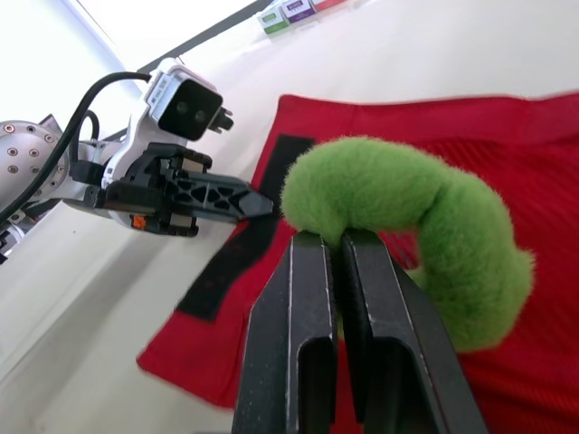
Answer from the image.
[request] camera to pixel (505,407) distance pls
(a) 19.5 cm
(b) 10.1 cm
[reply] b
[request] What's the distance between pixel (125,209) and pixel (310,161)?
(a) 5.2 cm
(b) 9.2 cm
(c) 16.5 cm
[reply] c
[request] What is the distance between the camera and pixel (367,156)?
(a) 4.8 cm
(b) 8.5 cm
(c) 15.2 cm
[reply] b
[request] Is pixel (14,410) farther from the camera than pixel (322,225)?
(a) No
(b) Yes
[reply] b
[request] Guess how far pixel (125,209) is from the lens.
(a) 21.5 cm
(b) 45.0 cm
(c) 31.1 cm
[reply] a
